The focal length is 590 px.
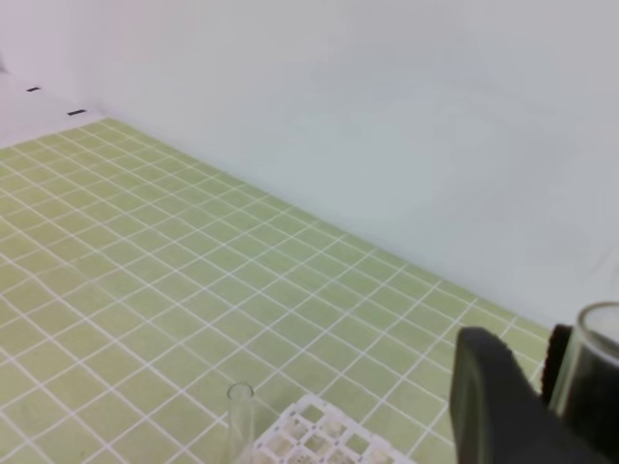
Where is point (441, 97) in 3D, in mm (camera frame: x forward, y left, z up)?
(634, -153, 162)

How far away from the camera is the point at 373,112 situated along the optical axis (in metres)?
0.695

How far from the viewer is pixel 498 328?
65.3 cm

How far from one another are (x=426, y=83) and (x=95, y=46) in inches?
24.07

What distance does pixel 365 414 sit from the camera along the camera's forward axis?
1.741 ft

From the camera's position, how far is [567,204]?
59.8 cm

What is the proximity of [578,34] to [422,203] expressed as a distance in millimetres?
247

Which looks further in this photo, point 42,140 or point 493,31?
point 42,140

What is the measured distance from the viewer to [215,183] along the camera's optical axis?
2.873 feet

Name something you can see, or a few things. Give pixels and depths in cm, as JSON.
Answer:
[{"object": "plain white wall", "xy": [387, 116], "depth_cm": 68.6}]

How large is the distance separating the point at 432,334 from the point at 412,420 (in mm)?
126

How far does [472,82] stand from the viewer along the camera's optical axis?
0.606 metres

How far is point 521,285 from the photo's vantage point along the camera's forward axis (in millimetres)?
667

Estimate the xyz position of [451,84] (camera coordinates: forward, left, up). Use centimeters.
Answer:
(62.2, -16.0, 17.2)

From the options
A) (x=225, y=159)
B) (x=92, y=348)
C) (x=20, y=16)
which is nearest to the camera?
(x=92, y=348)

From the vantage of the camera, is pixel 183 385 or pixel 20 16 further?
pixel 20 16

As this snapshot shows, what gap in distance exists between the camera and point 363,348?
0.602 meters

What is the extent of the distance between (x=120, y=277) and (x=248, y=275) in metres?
0.143
